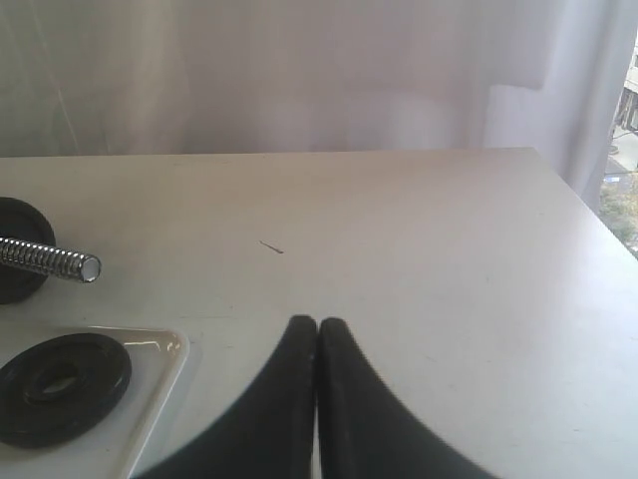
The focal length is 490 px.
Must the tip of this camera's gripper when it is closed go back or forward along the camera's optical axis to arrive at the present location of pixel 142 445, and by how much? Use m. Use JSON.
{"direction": "forward", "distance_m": 0.172}

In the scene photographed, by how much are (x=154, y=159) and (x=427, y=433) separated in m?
0.695

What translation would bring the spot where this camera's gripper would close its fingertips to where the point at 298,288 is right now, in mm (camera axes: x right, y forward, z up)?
(-16, 297, -29)

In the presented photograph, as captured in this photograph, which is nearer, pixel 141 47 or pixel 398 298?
pixel 398 298

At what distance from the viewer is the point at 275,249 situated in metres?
0.474

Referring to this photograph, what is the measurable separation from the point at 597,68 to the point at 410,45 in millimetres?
241

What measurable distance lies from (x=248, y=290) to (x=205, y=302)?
0.120ft

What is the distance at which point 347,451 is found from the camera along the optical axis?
0.065 m

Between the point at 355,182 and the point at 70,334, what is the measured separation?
0.351 m

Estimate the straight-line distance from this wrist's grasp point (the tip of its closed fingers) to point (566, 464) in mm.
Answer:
223

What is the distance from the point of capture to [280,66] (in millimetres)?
665

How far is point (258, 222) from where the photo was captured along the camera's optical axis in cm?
52.6

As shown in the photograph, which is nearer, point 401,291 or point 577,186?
point 401,291

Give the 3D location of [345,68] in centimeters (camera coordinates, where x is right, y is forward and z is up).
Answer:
(3.7, 66.1, 20.0)

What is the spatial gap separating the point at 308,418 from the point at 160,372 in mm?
301

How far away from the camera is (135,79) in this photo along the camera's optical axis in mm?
688

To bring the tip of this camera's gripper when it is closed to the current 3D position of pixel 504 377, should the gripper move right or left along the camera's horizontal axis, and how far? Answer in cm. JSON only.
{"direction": "right", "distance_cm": 12.2}

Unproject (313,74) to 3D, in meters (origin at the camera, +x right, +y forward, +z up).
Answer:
(-0.006, 0.668, 0.194)

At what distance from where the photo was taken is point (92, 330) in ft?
1.275

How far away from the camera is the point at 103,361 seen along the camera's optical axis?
1.076ft

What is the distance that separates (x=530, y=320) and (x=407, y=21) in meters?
0.420

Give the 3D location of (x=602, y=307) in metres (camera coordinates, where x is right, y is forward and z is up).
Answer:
(0.214, 0.372, -0.068)

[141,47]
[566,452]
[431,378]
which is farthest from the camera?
[141,47]

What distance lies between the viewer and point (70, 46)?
2.201ft

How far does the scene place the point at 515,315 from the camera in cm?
37.0

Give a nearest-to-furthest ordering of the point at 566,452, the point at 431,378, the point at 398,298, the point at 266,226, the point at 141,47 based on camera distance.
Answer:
the point at 566,452 < the point at 431,378 < the point at 398,298 < the point at 266,226 < the point at 141,47

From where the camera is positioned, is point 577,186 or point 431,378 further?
point 577,186
